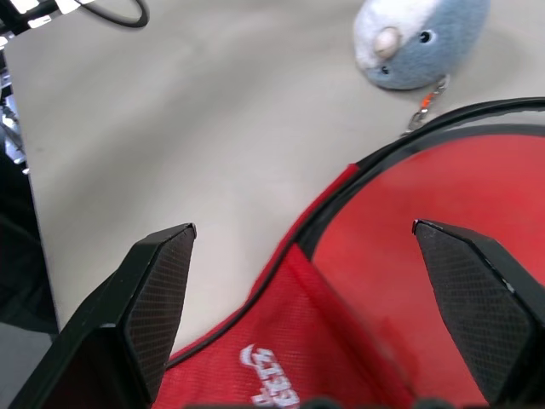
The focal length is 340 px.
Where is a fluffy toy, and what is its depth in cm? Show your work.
Position in the image: (411, 43)
Edges: (355, 44), (473, 44)
Size in pixels = 473 - 355 = 118 px
True size ~ 7.0 cm
Depth = focal length * true size / size in pixels = 340 * 7.0 / 118 = 20.2 cm
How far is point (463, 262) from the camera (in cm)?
7.8
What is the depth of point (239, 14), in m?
0.33
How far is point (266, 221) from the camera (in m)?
0.19
